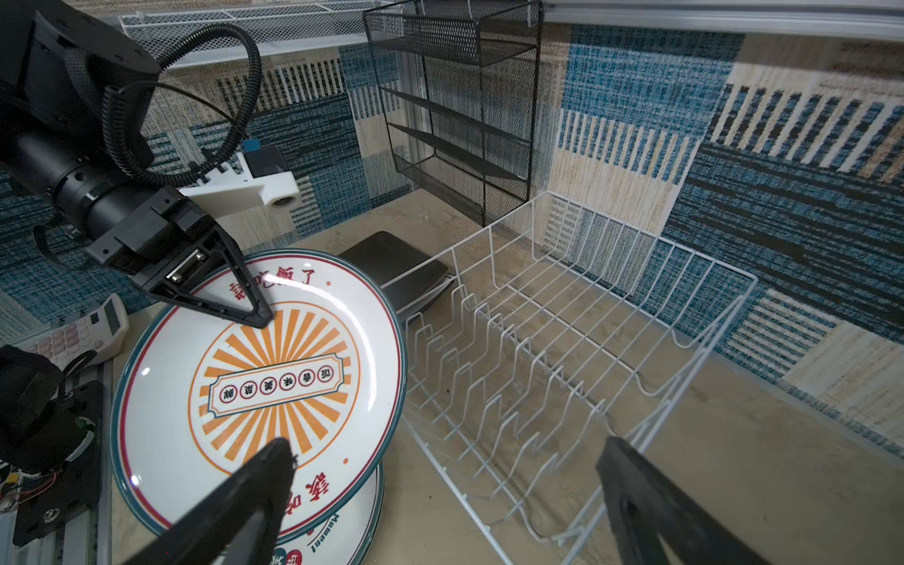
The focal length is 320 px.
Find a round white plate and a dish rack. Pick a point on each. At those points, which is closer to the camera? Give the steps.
Round white plate: pixel (224, 385), depth ≈ 24.3 cm
Dish rack: pixel (582, 318), depth ≈ 52.6 cm
Compare the depths: 24.3 < 52.6
Closer to the camera: round white plate
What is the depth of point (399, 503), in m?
0.354
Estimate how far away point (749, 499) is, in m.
0.338
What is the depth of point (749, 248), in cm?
41.3
